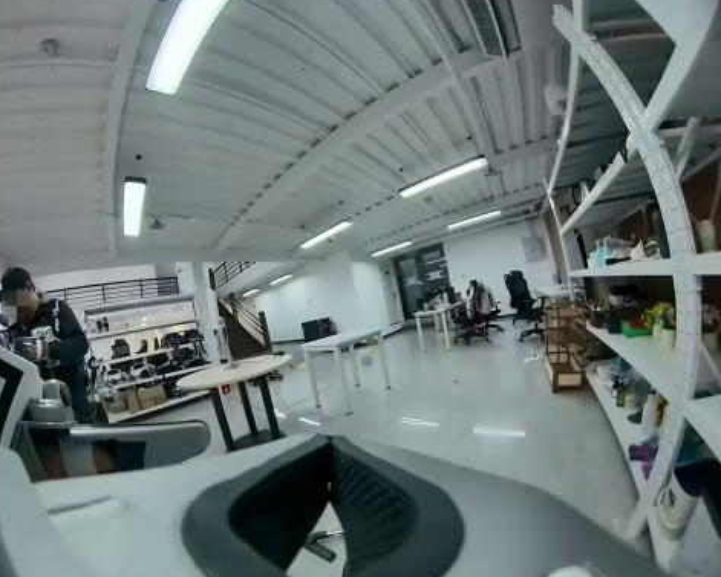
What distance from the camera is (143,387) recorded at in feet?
7.623

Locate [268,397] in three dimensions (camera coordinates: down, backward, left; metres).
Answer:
(0.879, -1.652, 0.742)

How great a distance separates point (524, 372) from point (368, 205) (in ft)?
11.668

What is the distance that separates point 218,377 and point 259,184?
97.39 inches

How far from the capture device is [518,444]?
1151mm

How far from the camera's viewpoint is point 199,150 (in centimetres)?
185.2

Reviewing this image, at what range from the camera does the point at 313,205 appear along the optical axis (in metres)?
3.767

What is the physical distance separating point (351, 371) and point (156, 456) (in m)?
3.889

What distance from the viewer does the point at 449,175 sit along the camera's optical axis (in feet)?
9.252

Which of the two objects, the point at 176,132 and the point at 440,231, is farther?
the point at 440,231

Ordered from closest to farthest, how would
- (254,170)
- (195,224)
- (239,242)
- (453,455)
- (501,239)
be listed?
(453,455)
(254,170)
(195,224)
(239,242)
(501,239)

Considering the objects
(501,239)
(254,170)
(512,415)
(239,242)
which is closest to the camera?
(512,415)

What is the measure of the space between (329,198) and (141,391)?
13.648 feet

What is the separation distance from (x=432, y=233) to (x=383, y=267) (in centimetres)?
146.1

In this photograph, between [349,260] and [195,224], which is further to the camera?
[349,260]

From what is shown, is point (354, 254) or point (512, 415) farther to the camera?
point (354, 254)

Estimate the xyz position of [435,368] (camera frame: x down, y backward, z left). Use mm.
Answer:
(1103, -3117, -1085)

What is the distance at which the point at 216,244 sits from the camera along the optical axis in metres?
4.054

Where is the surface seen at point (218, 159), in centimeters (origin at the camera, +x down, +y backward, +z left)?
(-142.9, -208.4, 146.1)

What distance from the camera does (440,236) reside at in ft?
18.867

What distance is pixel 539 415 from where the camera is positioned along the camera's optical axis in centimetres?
139.2

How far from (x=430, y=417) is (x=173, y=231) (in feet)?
14.491

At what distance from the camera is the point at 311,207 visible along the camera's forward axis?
12.510 ft
